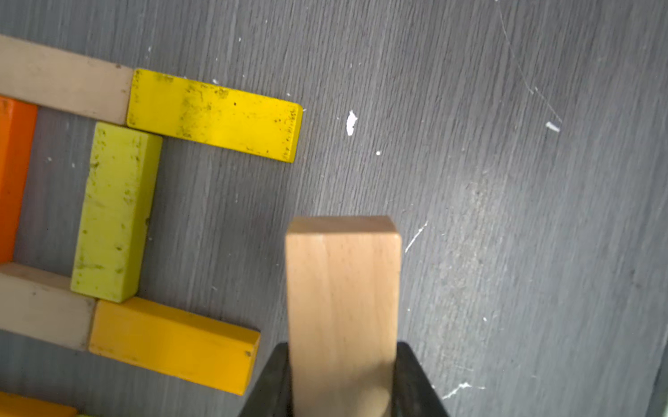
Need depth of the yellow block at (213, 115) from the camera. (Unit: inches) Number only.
6.2
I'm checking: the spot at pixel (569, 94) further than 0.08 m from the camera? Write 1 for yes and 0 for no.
1
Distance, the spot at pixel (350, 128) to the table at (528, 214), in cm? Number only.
11.2
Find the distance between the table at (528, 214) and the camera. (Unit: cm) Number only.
17.2
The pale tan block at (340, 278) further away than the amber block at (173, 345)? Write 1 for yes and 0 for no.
0
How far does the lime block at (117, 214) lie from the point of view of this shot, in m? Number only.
0.164
